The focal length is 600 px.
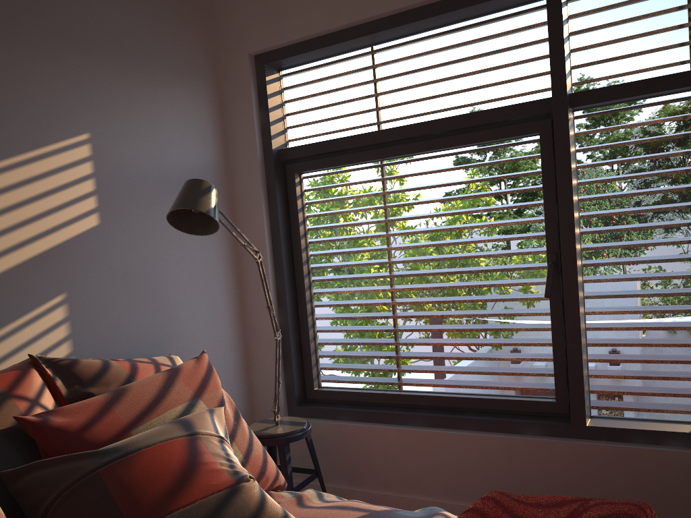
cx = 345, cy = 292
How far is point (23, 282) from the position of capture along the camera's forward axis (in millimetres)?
2194

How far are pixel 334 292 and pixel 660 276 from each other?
155cm

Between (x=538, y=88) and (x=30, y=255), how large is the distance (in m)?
2.17

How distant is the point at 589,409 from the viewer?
8.57 ft

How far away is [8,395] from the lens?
1.82 m

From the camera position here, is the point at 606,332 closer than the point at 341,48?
Yes

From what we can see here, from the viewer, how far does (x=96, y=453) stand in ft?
5.31

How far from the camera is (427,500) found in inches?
112

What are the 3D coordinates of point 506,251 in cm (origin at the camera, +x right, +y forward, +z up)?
(73, 273, 19)

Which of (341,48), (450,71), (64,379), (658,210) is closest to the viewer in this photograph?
(64,379)

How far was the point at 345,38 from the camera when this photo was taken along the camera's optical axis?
287cm

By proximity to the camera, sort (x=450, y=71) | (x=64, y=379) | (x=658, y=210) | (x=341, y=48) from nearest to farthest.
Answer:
(x=64, y=379), (x=658, y=210), (x=450, y=71), (x=341, y=48)

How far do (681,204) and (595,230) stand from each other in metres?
0.33

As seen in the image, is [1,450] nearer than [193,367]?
Yes

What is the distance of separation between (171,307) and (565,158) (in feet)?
6.13

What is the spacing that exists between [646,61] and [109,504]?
2.46 meters

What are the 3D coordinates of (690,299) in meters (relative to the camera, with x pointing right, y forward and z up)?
(1.38, 2.39, -0.03)

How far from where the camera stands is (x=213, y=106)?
3.13m

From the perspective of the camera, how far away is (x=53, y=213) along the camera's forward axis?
2.31 metres

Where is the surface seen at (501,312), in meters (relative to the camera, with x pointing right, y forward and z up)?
(0.72, 2.77, -0.10)

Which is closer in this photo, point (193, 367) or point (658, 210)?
point (193, 367)

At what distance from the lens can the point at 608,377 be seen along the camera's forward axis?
2572 millimetres

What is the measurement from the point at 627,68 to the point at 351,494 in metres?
2.32
